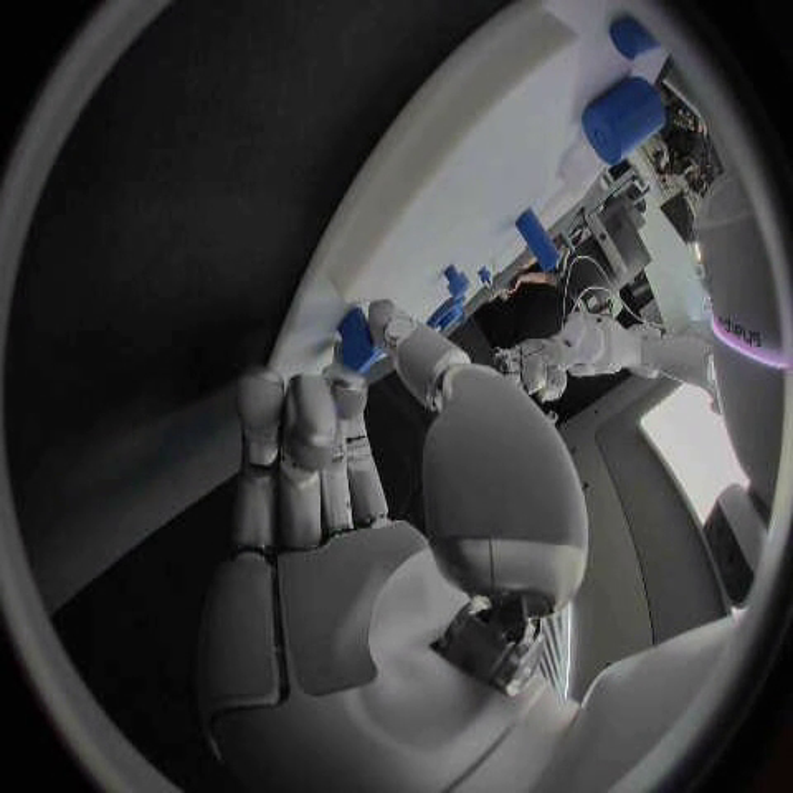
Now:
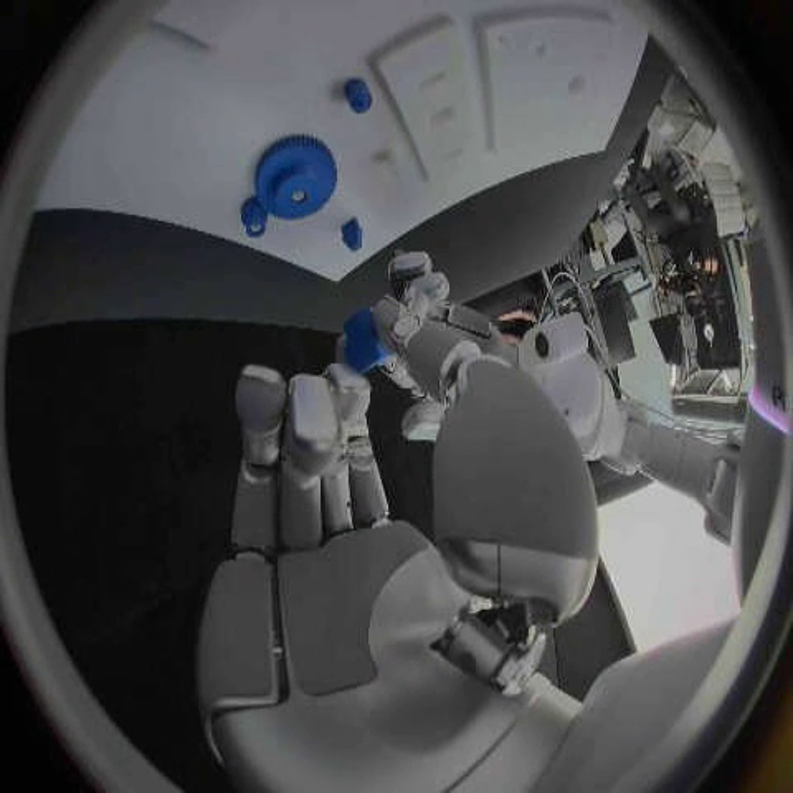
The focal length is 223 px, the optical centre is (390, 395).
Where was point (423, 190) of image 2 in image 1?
[493, 273]
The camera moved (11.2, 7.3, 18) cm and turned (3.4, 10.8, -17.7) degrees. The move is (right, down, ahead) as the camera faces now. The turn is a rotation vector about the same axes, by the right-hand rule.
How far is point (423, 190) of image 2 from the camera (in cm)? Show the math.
Match in image 1: (493, 273)
Lens distortion: too large to triangulate
Depth by eye ≈ 18.9 cm
